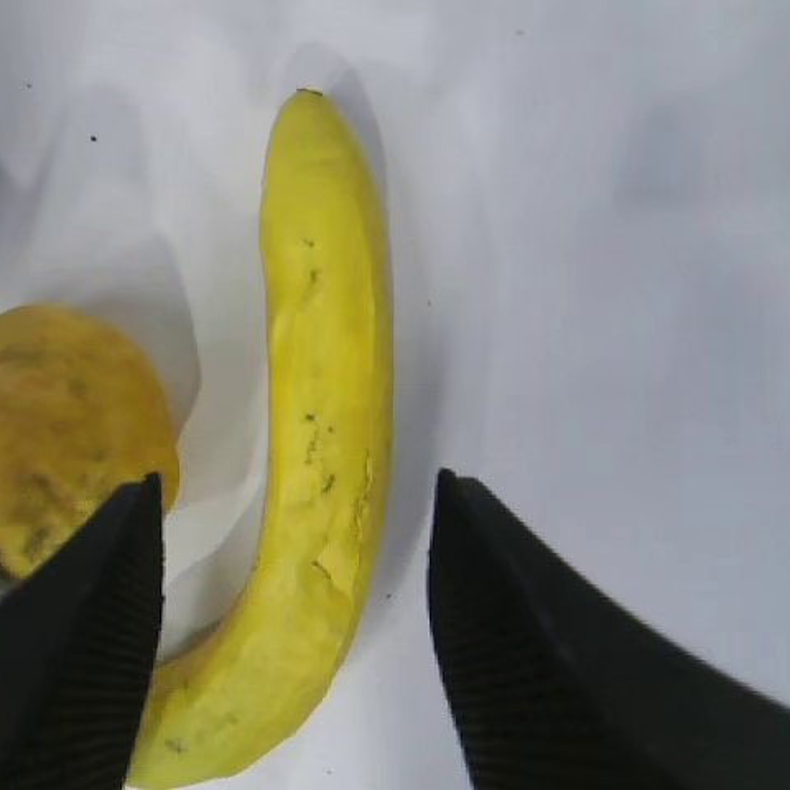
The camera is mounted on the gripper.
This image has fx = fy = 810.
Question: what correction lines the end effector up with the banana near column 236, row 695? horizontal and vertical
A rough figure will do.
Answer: 1cm to the left, 10cm down

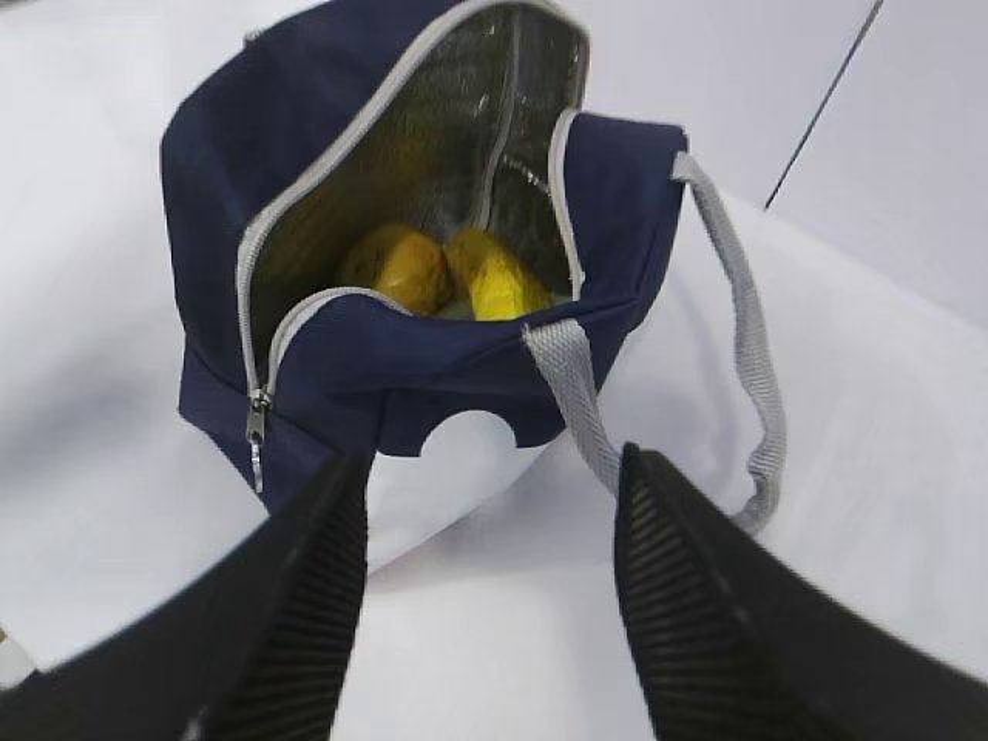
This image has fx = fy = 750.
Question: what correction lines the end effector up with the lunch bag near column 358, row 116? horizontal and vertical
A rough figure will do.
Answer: 5cm to the left, 3cm up

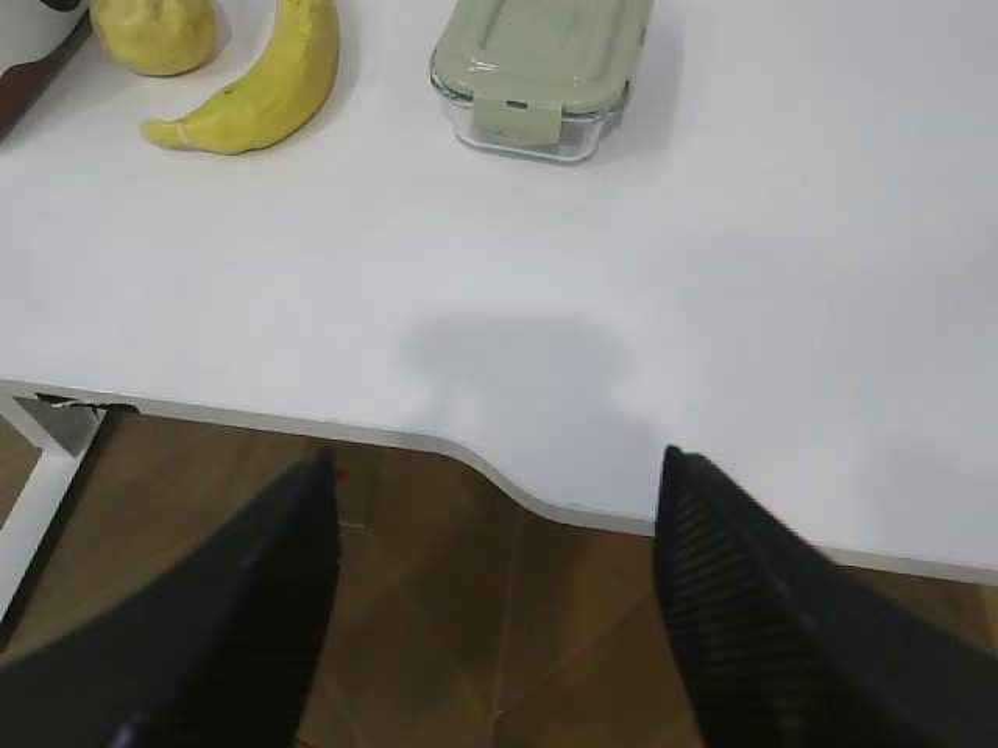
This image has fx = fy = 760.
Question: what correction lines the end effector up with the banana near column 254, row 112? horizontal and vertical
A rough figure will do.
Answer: 12cm to the left, 2cm up

